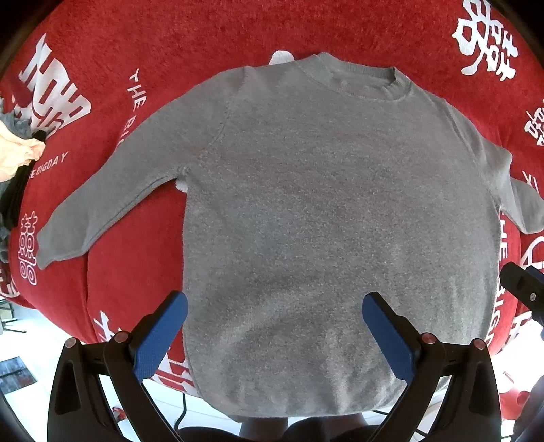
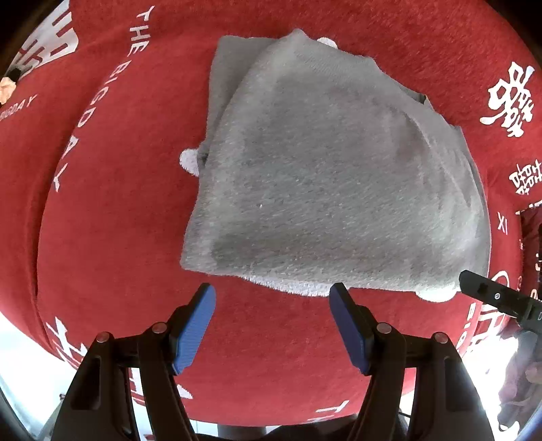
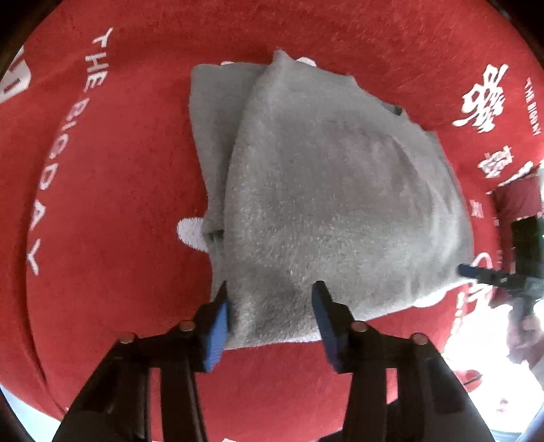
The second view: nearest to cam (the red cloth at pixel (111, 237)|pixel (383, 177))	the red cloth at pixel (111, 237)
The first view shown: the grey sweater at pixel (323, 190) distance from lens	194 millimeters
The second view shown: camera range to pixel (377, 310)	174 millimeters
